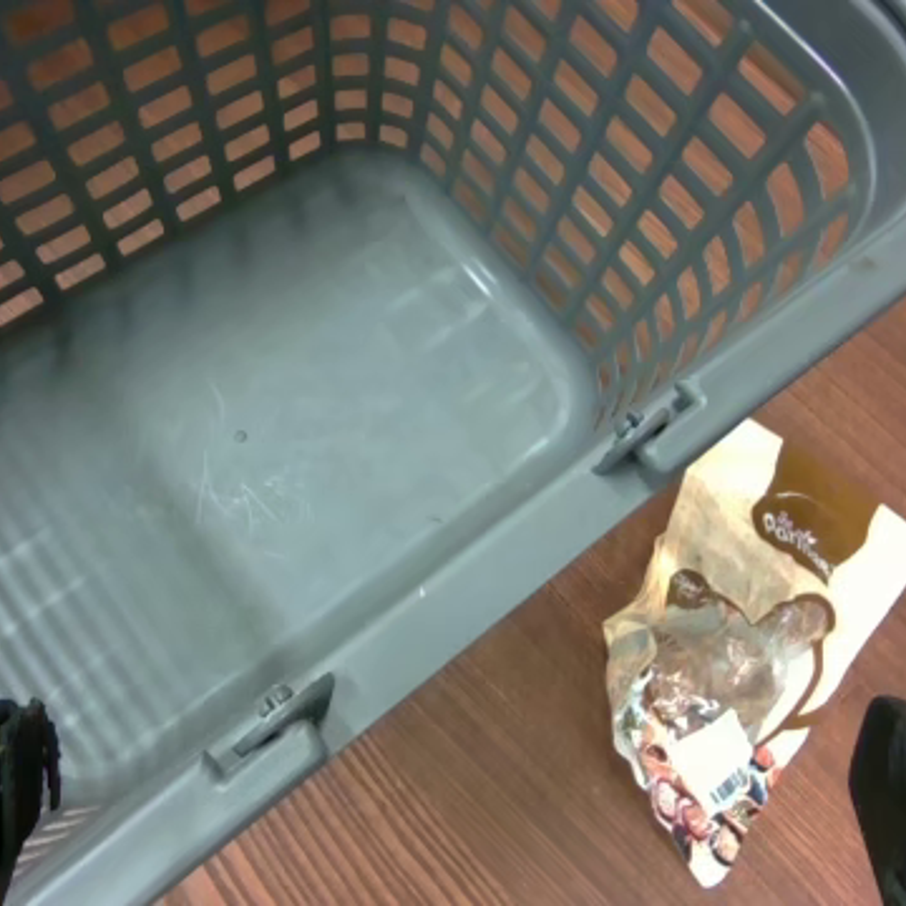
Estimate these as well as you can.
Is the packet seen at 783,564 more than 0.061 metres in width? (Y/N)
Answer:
Y
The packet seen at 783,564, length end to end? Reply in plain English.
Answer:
Somewhere around 0.196 metres.
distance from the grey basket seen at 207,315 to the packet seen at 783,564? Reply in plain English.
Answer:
Around 0.338 metres.
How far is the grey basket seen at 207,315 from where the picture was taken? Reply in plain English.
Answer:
The camera is 0.447 metres from the grey basket seen at 207,315.
